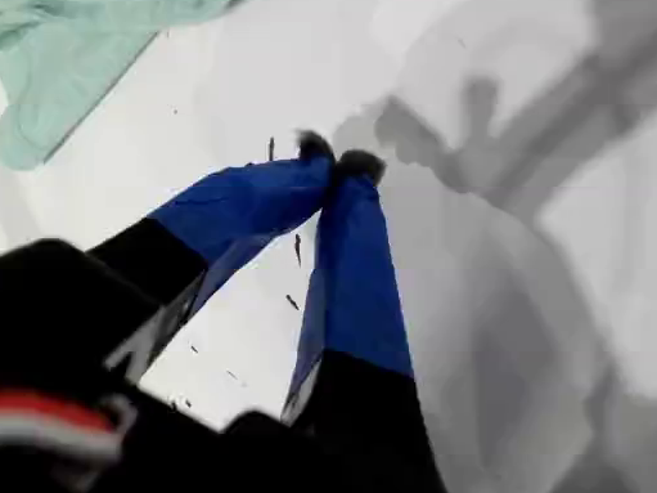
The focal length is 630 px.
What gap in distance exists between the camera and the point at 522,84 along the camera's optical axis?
0.444ft

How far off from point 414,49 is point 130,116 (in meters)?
0.109

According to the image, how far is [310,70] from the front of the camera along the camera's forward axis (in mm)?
165

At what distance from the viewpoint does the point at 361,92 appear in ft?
0.518

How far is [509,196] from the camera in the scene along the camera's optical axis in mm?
145

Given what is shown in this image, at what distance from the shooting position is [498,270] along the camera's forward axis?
0.499 ft

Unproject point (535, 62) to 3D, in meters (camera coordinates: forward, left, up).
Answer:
(0.133, -0.044, 0.039)

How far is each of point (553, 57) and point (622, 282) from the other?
0.050m

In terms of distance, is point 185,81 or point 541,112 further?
point 185,81

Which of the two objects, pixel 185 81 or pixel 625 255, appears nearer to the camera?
pixel 625 255

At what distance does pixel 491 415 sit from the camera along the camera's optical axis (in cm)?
16.5

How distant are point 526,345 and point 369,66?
0.078 m

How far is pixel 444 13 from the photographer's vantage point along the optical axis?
0.140 metres

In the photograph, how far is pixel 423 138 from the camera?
0.152 m

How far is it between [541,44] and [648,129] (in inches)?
1.07

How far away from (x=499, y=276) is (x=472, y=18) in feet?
0.196

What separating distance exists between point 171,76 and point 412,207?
0.295ft

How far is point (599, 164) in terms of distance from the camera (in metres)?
0.131

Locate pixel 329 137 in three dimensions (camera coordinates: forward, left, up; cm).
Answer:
(16.7, 0.0, 2.9)

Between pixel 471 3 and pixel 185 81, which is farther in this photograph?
pixel 185 81

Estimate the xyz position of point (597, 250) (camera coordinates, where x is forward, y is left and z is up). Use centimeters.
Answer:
(13.7, -5.8, -0.1)
